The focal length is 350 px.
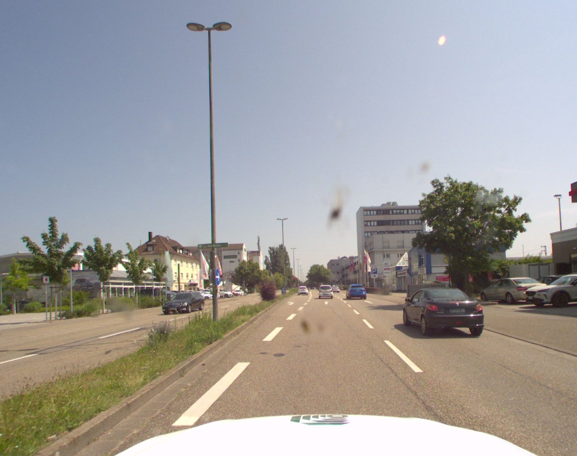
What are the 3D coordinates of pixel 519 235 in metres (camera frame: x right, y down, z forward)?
(14.47, 0.47, 21.06)

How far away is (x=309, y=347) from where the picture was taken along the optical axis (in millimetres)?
8589

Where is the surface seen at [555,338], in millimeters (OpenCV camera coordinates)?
(6921, 2784, 8307)

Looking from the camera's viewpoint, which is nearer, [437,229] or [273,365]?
[273,365]

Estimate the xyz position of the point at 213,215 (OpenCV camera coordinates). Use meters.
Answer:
(-2.44, -0.35, 12.09)

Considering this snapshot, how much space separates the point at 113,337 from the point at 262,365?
30.7 ft

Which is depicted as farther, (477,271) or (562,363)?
(477,271)

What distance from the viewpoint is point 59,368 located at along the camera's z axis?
7764 mm

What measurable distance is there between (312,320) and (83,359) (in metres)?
9.41

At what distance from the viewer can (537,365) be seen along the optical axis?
597cm

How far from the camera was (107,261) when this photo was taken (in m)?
26.0

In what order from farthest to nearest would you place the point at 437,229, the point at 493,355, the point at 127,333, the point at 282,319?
the point at 437,229 → the point at 282,319 → the point at 127,333 → the point at 493,355

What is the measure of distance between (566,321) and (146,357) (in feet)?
41.8

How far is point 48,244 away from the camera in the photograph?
2132cm

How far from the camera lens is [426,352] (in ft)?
24.8

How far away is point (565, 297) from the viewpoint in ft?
48.5

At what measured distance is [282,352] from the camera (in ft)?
26.4

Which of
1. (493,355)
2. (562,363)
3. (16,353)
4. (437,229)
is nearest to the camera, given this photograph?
(562,363)

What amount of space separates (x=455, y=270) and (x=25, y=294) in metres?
50.3

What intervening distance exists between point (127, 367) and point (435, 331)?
23.5ft

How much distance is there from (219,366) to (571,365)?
21.9ft

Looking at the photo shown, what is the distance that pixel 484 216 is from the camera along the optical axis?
22.3 m
